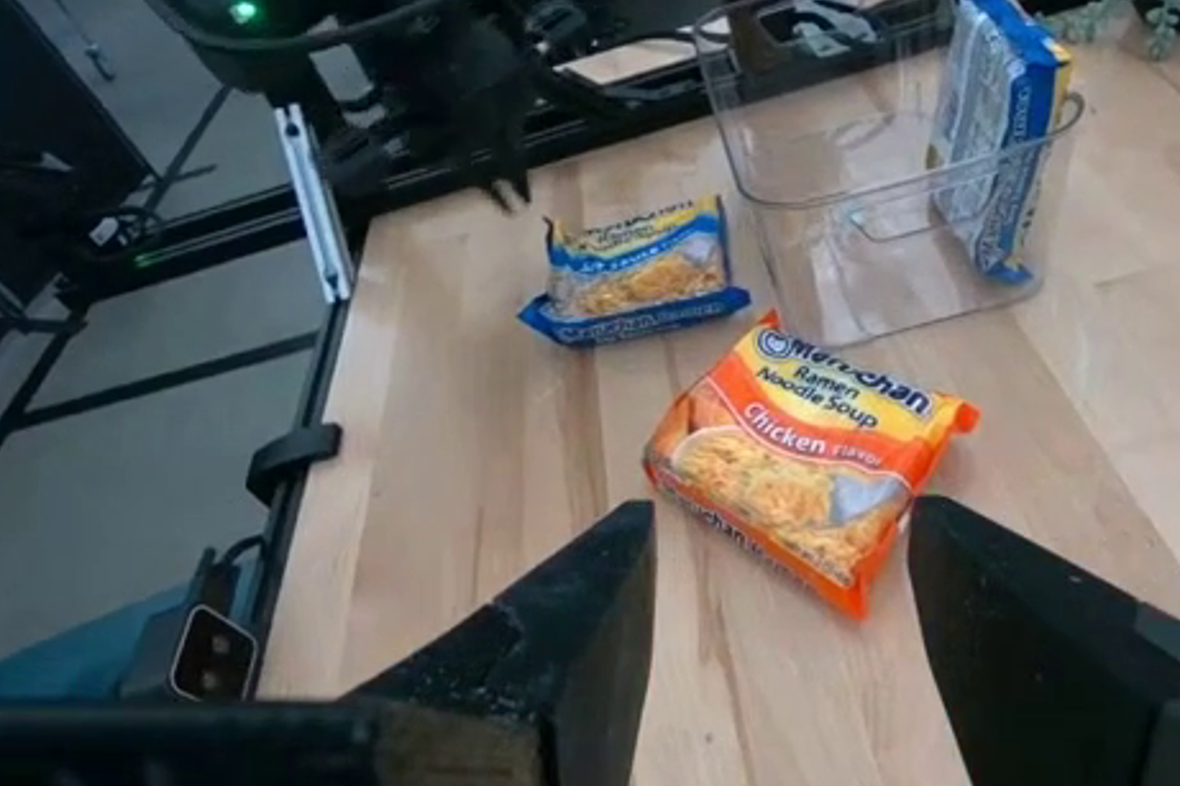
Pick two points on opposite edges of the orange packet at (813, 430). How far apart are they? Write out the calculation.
Physical size ≈ 10.0 cm
Edge pixels: (747, 544), (851, 367)
Size in the image = √((851 − 747)² + (544 − 367)²) = 205 px
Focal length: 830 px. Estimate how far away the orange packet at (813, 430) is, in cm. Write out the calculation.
Distance = focal length × physical size / size in the image = 830 × 10.0 / 205 = 40.5 cm
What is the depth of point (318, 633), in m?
0.411
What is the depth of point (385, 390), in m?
0.531
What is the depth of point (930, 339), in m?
0.449
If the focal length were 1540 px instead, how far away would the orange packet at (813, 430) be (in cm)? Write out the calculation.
Distance = focal length × physical size / size in the image = 1540 × 10.0 / 205 = 75.1 cm
